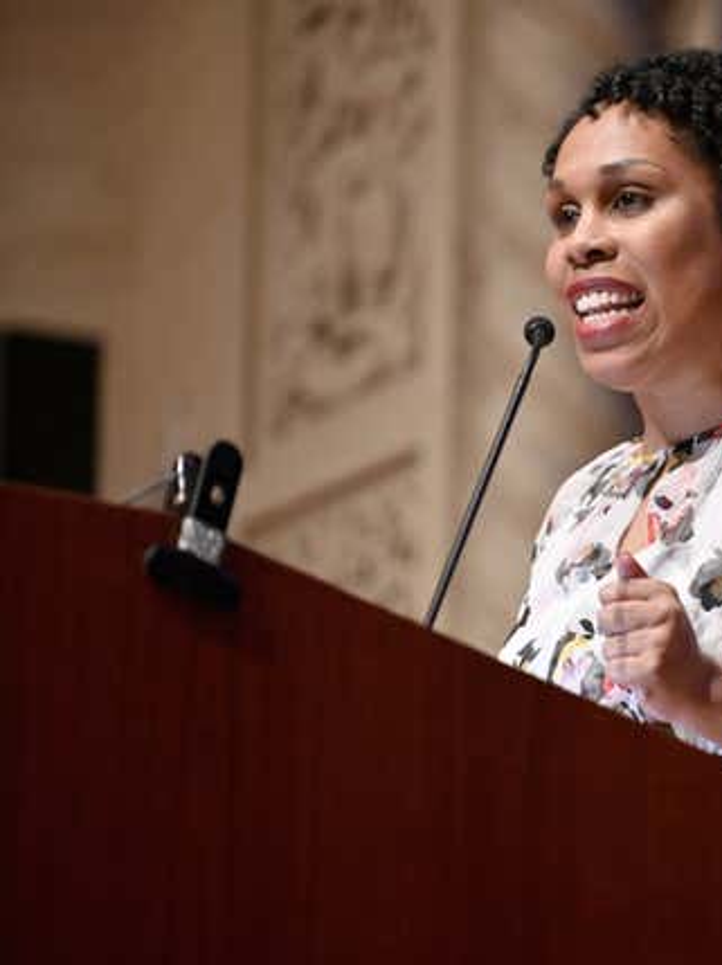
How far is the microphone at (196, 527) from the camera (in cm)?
445.1
